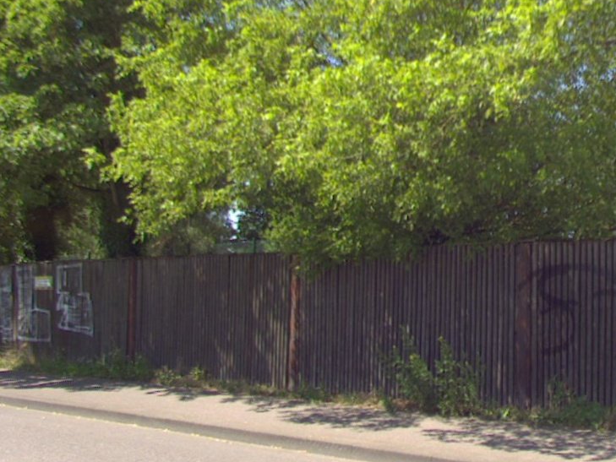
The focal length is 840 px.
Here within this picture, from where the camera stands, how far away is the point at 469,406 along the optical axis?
32.9 feet

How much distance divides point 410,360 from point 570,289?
2.51 metres

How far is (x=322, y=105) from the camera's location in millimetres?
8499

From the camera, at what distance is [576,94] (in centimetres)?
963

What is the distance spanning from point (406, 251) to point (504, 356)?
181cm

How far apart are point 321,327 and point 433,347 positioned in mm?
2099

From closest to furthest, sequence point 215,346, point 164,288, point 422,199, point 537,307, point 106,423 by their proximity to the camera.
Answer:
point 422,199 → point 537,307 → point 106,423 → point 215,346 → point 164,288

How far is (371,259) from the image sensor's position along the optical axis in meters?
11.3

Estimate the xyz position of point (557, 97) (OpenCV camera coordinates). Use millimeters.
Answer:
(2802, -1474, 9258)

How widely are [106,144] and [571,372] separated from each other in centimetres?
985

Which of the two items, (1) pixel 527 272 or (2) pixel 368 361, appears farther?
(2) pixel 368 361

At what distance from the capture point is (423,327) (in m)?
10.8

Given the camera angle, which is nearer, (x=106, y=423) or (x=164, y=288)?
(x=106, y=423)

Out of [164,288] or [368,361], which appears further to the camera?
[164,288]

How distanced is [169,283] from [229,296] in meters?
1.49

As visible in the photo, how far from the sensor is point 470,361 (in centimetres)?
1025

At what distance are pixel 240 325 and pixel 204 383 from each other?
1.07m

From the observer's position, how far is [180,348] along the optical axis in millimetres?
14503

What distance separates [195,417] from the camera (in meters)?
10.7

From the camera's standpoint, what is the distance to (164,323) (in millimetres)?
14756

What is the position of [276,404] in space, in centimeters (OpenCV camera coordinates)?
(-39, 229, 1154)

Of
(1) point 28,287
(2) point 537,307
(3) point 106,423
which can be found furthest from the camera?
(1) point 28,287

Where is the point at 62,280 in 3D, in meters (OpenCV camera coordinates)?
(-4.59, 0.95, 17.04)
